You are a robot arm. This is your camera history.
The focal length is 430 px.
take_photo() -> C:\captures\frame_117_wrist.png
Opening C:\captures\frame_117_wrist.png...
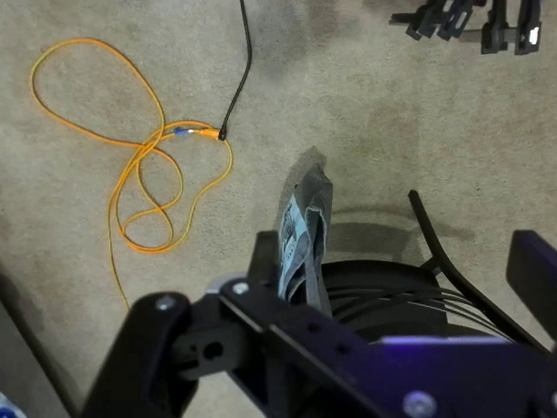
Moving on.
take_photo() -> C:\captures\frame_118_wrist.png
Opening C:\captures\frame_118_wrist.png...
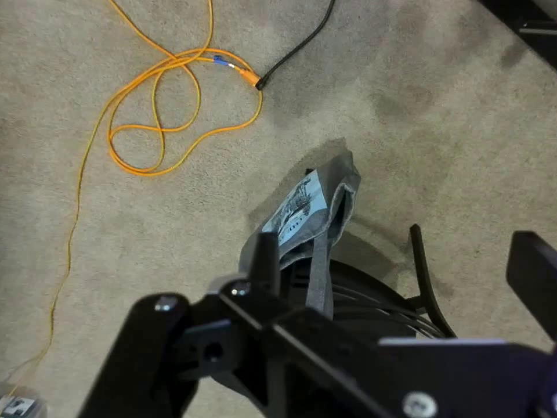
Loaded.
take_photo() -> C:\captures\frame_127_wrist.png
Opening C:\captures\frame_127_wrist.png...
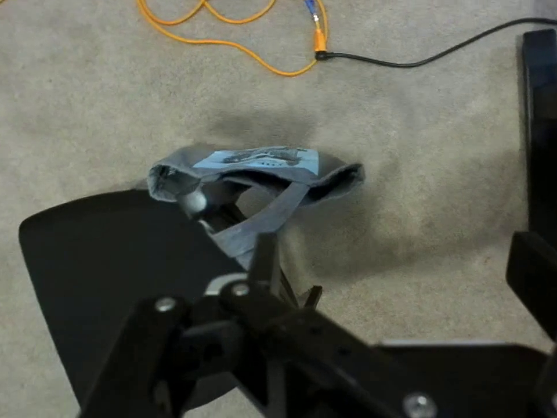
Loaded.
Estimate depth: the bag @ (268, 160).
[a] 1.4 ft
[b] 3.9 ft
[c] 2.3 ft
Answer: c
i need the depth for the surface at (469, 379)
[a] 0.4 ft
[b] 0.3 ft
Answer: b
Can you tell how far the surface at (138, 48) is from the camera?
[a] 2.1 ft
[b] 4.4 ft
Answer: b
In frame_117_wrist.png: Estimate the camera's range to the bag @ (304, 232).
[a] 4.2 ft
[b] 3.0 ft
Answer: b
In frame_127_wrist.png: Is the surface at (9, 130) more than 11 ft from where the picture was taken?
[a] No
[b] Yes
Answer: a
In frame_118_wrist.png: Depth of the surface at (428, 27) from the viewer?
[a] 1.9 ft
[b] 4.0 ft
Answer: b
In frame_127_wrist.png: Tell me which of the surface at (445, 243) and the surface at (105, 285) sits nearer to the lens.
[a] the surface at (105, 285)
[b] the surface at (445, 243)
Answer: a
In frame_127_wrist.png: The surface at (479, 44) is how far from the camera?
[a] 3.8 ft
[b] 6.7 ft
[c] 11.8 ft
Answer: a
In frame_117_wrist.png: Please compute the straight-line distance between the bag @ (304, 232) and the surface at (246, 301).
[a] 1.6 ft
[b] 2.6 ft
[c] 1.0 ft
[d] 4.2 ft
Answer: b
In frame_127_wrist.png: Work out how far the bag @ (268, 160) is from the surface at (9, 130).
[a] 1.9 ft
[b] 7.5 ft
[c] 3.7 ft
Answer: c
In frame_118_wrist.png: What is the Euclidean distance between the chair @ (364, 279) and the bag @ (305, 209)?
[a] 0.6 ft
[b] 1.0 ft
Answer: b
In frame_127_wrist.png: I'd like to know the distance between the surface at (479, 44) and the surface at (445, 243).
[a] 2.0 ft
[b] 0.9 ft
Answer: a
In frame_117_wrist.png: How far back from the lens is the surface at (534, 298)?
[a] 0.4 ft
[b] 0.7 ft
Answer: a
